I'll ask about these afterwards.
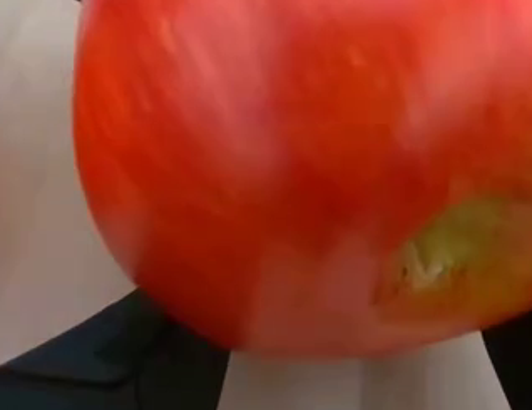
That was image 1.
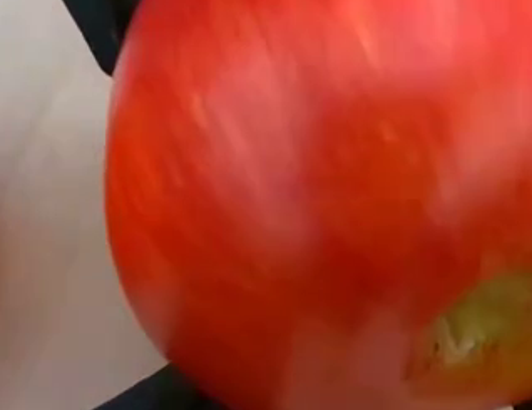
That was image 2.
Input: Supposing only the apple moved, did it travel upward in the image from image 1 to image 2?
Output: No.
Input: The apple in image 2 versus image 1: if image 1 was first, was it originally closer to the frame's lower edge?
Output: No.
